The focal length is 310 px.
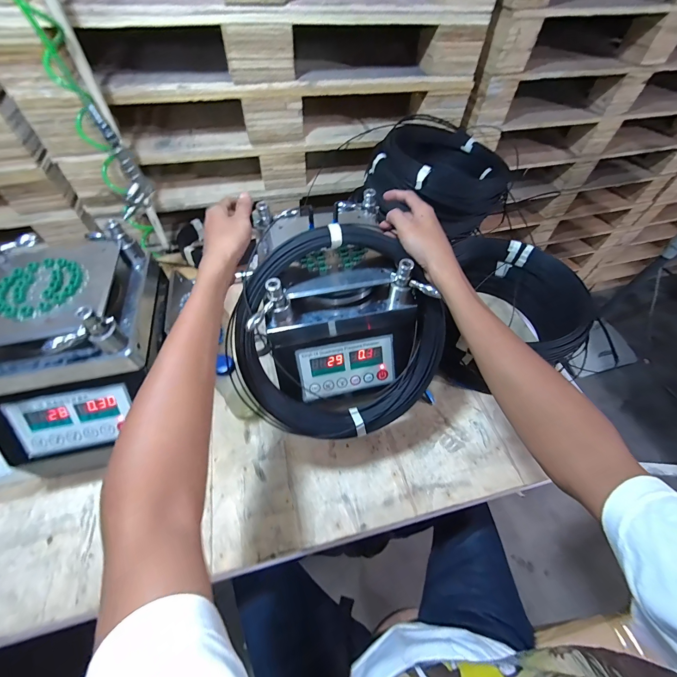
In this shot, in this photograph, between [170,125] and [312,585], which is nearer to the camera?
[312,585]

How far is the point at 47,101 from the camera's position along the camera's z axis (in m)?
0.661

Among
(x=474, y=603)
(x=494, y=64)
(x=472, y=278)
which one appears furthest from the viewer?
(x=494, y=64)

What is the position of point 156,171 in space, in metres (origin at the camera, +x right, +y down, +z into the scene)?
(-0.556, -0.513, 0.957)

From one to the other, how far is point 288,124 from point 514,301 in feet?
2.340

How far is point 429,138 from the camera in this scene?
846 mm

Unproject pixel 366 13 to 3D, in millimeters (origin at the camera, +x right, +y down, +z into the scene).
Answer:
(61, -710, 671)

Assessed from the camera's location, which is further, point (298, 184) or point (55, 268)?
point (298, 184)

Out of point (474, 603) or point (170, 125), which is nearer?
point (474, 603)

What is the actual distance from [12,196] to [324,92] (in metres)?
0.826

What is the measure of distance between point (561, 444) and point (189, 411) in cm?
36.6

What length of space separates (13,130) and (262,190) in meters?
0.544

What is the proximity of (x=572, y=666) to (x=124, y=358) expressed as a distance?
56.8 centimetres

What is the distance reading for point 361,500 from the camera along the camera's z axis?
20.84 inches

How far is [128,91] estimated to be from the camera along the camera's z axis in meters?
0.670

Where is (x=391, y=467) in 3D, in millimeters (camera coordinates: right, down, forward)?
(95, 228, 556)

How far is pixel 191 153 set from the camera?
78.0 centimetres

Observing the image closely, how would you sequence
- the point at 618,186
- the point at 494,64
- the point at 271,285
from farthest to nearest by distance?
the point at 618,186 > the point at 494,64 > the point at 271,285

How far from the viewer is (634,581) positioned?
0.792 ft

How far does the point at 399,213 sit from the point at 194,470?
0.381 metres

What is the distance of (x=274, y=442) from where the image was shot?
577 mm

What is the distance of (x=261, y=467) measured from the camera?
1.816ft

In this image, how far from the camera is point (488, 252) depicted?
697mm
